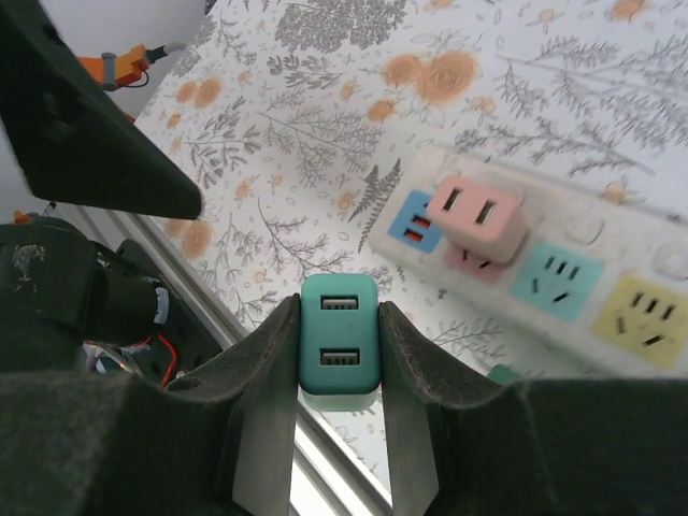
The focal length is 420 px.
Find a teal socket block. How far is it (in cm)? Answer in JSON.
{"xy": [340, 341], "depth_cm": 12.6}
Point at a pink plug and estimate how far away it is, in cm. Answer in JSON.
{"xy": [481, 217], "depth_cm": 19.8}
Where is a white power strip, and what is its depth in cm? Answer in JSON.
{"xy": [596, 278], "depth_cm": 20.6}
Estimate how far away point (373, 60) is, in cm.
36.6
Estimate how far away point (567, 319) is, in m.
0.21
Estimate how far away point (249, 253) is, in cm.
36.9
